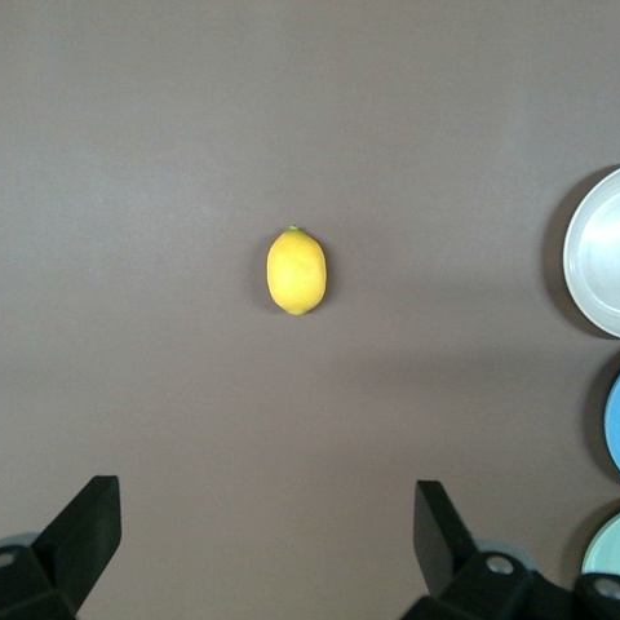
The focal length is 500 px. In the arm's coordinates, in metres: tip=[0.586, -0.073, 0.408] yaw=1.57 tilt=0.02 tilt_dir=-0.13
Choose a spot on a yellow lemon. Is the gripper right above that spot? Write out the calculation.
Yellow lemon: at (297, 271)
Where the gripper would land: (292, 332)
Error right in the image ≈ 0.009 m
Error up in the image ≈ 0.070 m
Image right, in the arm's axes = (cos(yaw), sin(yaw)) = (cos(1.57), sin(1.57)) = (0.001, 1.000)
Image up, in the arm's axes = (-sin(yaw), cos(yaw)) = (-1.000, 0.001)
Move = error right × image right + error up × image up = 0.009 × (0.001, 1.000) + 0.070 × (-1.000, 0.001) = (-0.070, 0.009) m
Target = tip + move = (0.586, -0.073) + (-0.070, 0.009) = (0.516, -0.064) m
Length of the move = √((-0.070)² + 0.009²) = 0.071 m
Lined up (within 0.02 m)? 0.071 ≥ 0.02, so no
